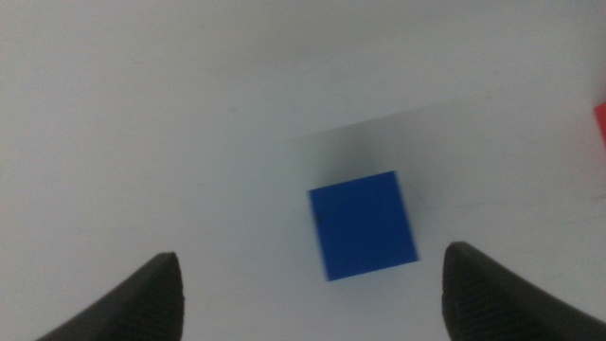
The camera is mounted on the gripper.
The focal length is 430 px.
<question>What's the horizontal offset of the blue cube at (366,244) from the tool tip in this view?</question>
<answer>It's 3.0 cm to the right.</answer>
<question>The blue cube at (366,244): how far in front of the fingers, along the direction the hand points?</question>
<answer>9.7 cm.</answer>
